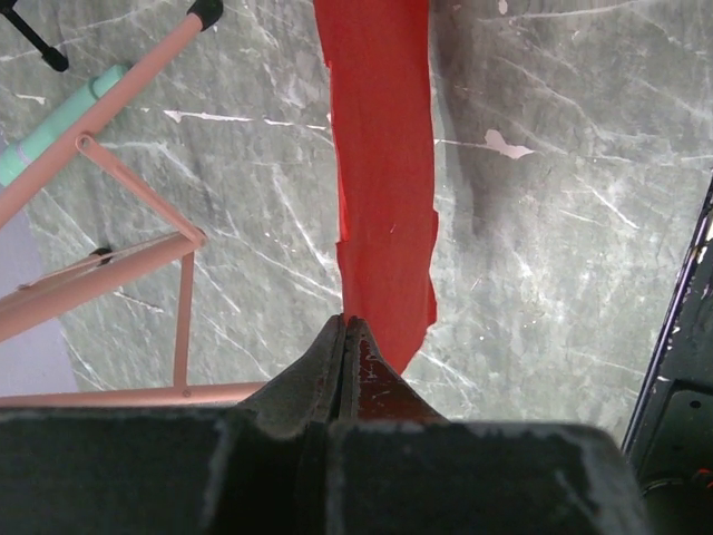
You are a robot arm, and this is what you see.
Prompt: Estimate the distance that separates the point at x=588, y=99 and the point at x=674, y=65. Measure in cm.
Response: 4.6

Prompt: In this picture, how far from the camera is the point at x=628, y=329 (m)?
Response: 0.326

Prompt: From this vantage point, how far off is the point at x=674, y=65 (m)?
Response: 0.260

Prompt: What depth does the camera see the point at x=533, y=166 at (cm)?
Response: 31.6

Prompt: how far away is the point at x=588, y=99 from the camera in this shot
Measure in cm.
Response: 28.6

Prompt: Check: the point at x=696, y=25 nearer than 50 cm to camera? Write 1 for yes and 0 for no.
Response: 1

